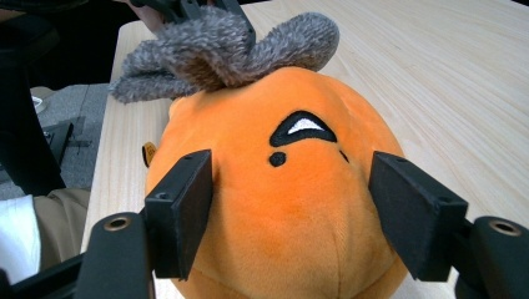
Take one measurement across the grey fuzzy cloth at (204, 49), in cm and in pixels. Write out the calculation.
Real size ≈ 12.8 cm
Edges: (124, 63), (337, 26)
Size in the image = sqrt((337 - 124)^2 + (63 - 26)^2) = 216 px
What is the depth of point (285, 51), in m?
0.140
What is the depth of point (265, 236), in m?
0.080
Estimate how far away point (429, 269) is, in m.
0.068
